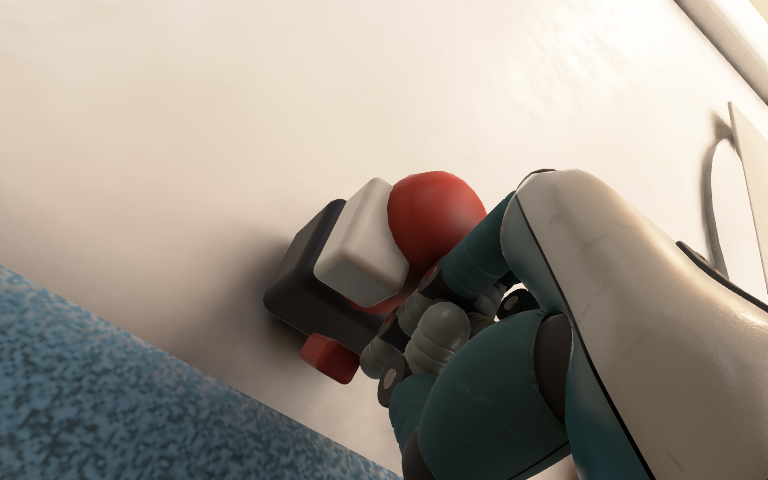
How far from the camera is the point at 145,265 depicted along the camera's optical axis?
0.221 meters

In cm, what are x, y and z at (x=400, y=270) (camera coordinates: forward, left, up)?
(17.0, -0.6, -1.0)

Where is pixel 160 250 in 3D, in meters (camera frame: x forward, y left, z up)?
(0.227, 0.103, -0.005)

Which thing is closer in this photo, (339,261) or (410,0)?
(339,261)

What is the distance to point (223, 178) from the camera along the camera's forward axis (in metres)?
0.259

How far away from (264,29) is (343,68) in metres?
0.058

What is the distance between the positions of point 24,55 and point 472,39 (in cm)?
35.2

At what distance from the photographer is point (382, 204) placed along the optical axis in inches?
6.96

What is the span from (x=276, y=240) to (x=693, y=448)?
0.729 ft

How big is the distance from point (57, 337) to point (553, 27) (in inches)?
22.90

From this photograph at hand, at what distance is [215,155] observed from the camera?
0.262m

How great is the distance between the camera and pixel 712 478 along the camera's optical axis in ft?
0.203

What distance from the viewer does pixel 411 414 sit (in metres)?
0.133

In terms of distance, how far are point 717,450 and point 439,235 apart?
0.111 m

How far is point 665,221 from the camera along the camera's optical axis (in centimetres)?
53.4

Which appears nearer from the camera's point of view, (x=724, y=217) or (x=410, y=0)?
(x=410, y=0)

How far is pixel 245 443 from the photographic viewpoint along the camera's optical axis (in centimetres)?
16.0

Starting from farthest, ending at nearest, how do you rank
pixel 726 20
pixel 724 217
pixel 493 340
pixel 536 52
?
pixel 726 20 > pixel 724 217 > pixel 536 52 > pixel 493 340

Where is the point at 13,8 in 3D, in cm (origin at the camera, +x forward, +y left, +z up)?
(23.2, 17.5, 10.9)

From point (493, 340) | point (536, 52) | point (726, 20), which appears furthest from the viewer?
point (726, 20)

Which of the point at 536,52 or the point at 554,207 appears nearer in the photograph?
the point at 554,207

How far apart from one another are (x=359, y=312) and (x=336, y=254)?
0.054m

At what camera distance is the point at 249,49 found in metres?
0.303
